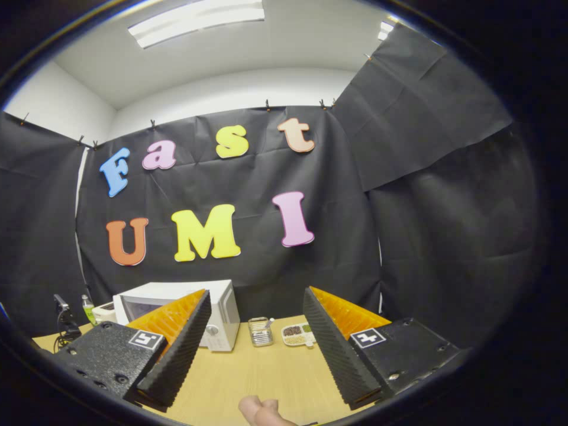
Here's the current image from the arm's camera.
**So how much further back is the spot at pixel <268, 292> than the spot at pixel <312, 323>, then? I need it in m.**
0.720 meters

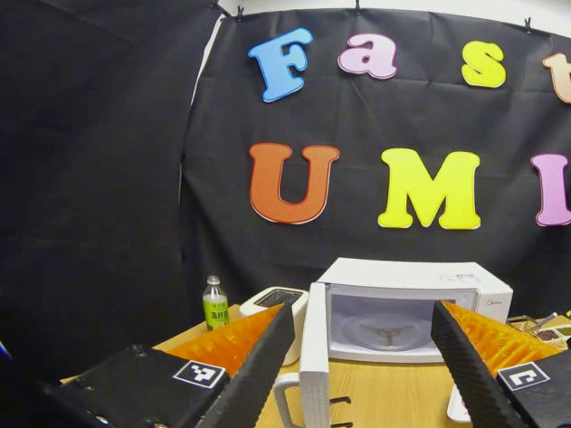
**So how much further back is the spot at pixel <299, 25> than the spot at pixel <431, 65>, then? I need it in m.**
0.130 meters

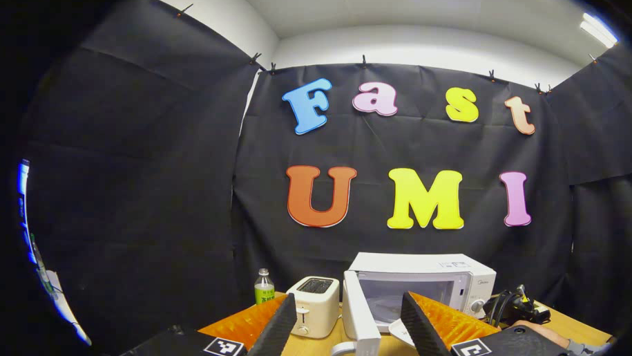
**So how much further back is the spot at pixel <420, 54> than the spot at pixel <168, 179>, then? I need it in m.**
0.346 meters

